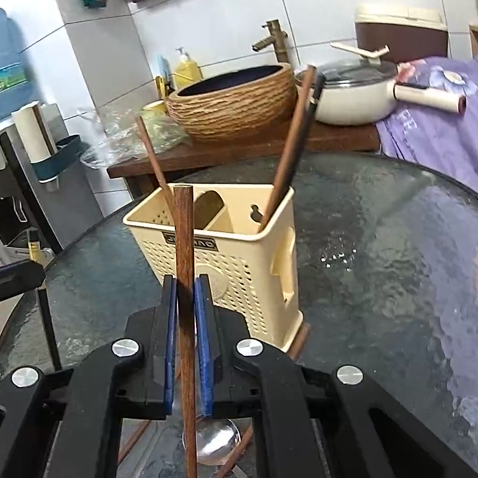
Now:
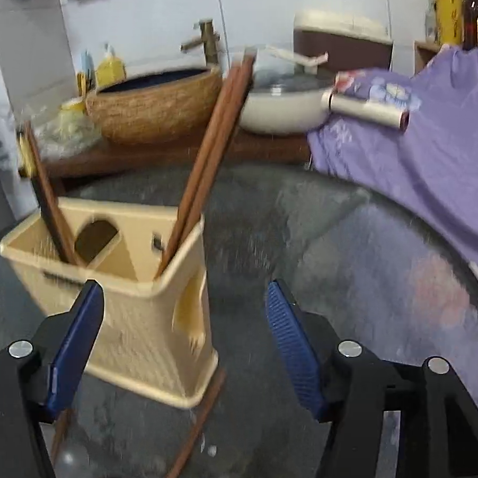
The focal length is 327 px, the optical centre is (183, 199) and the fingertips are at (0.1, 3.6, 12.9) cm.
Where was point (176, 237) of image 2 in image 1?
[274, 200]
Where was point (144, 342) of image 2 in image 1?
[247, 288]
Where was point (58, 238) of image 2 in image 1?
[172, 210]
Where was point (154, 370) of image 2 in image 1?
[254, 312]
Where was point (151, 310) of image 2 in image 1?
[256, 254]
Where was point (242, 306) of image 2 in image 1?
[323, 274]
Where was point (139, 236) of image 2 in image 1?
[239, 206]
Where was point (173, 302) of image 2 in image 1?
[271, 254]
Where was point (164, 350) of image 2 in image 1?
[263, 293]
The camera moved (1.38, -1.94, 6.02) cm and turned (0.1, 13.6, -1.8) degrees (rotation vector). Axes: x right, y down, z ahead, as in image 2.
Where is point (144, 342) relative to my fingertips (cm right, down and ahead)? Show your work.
Match in image 1: (247, 288)
Lens distortion: too large to triangulate
Depth ≈ 19.6 cm
Right of the camera ≈ -2.5 cm
Down from the camera ≈ 9.2 cm
Offset = (right, down, depth) − fingertips = (-2.5, 9.2, 19.6) − (0.1, 3.6, 12.9) = (-2.6, 5.6, 6.7) cm
Between the fingers? no
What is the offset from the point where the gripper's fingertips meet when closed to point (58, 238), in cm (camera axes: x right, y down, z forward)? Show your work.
Match in image 1: (172, 210)
Lens distortion: too large to triangulate
Depth ≈ 25.7 cm
Right of the camera ≈ -10.4 cm
Down from the camera ≈ 3.2 cm
Offset = (right, down, depth) − fingertips = (-10.4, 3.2, 25.7) − (0.1, 3.6, 12.9) = (-10.5, -0.4, 12.8) cm
Between the fingers? no
